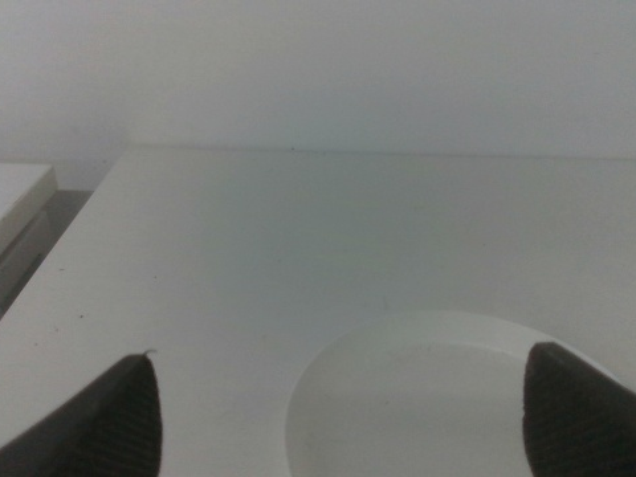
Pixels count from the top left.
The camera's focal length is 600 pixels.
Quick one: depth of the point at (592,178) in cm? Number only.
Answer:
58.0
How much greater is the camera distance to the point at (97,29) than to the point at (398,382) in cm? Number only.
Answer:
22.4
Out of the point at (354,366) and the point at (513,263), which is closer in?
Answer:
point at (354,366)
